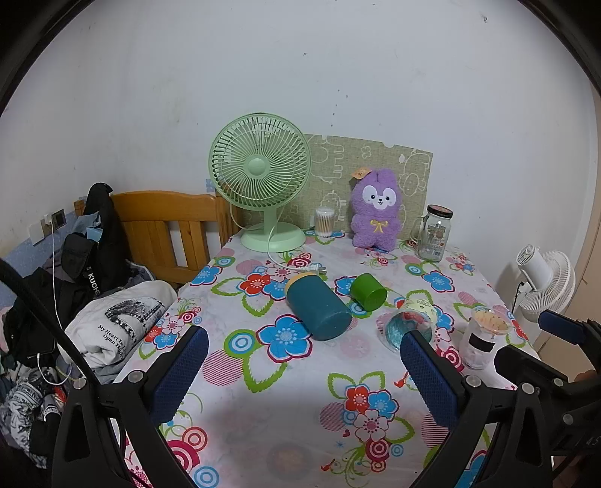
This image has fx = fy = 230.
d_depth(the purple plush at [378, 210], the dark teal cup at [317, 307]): 24.0cm
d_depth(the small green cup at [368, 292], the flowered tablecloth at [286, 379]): 10.2cm
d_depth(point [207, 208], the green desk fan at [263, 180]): 22.4cm
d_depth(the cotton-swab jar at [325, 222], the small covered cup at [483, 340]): 40.6cm
